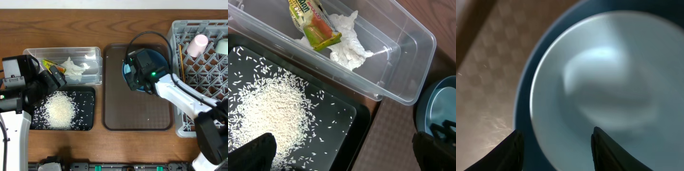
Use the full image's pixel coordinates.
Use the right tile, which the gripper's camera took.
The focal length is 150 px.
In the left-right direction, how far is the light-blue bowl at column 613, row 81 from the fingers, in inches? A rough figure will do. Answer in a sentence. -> Compared with the fingertips, the light-blue bowl at column 613, row 81 sits off to the side by 2 in to the right.
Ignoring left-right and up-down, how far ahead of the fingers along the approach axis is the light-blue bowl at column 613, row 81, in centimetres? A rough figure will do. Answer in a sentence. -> Along the gripper's pointing direction, the light-blue bowl at column 613, row 81 lies ahead of the fingertips by 6 cm.
